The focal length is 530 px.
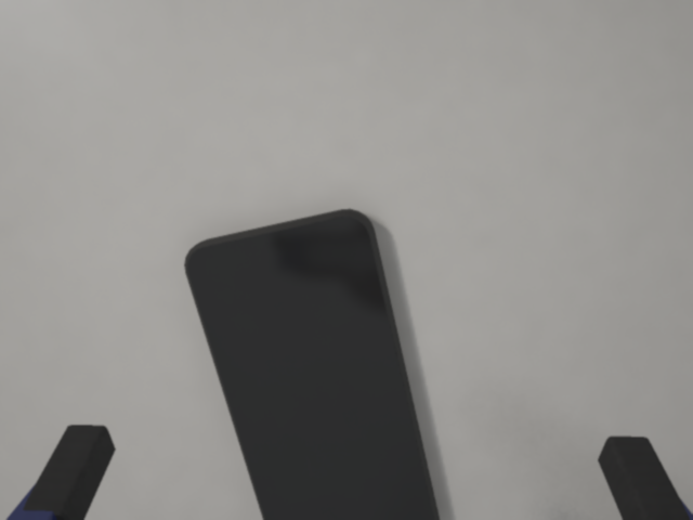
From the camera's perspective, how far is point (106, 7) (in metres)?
0.187

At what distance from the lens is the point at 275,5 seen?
7.18 inches

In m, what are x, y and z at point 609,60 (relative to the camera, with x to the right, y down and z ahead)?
(0.088, -0.067, 0.178)

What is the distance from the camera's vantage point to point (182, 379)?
22.1 cm

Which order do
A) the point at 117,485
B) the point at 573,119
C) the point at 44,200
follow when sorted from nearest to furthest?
the point at 573,119, the point at 44,200, the point at 117,485

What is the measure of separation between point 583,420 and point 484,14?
0.157 m

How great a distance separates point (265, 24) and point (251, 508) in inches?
7.81

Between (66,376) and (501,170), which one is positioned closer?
(501,170)

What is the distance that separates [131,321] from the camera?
0.711 ft

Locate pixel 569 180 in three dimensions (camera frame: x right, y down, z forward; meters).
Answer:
(0.079, -0.028, 0.189)

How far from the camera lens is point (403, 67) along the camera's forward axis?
7.24 inches

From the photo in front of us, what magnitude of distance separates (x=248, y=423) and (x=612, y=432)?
0.477ft

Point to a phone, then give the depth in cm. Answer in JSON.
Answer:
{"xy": [313, 369], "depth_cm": 20.6}

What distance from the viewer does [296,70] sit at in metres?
0.187

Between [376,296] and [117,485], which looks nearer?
[376,296]

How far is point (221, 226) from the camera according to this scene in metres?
0.204

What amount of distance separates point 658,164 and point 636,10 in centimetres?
5.1

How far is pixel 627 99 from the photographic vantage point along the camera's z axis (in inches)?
7.10
